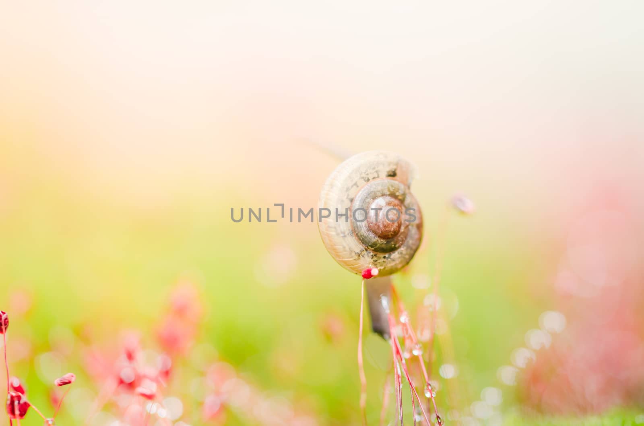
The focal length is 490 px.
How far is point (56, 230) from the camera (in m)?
0.07
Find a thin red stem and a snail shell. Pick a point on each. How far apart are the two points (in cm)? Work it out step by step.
Thin red stem: pixel (415, 343), depth ≈ 5.0 cm
Snail shell: pixel (366, 217), depth ≈ 4.8 cm
Difference in the image plane ≈ 1.4 cm
Depth difference = 5.0 - 4.8 = 0.2 cm
Straight-line distance = sqrt(difference in the image plane^2 + depth difference^2) = sqrt(1.4^2 + 0.2^2) = 1.4 cm
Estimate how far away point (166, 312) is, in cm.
7.0
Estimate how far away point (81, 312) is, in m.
0.07
